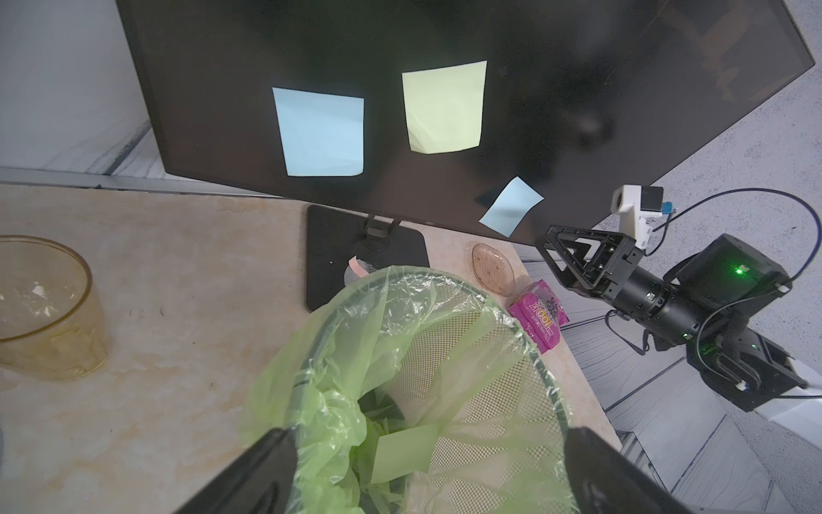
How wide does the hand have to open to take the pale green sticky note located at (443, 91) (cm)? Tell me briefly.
The breadth of the pale green sticky note located at (443, 91) is about 7 cm.
